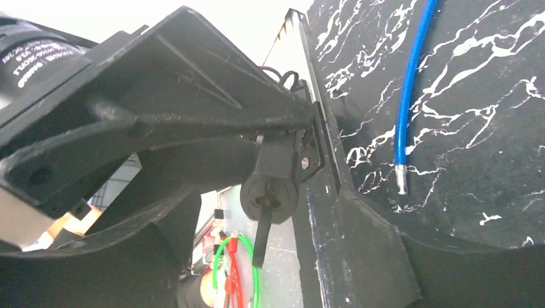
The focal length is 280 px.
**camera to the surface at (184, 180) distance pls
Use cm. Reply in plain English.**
The camera is 17.0 centimeters from the surface at (184, 180).

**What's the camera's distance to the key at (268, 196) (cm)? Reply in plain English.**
That's 13.2 centimeters.

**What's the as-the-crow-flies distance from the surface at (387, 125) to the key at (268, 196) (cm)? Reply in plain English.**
They're about 25.0 centimeters apart.

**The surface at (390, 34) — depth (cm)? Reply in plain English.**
Approximately 35.3 centimeters.

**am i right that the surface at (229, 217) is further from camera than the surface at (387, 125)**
Yes.

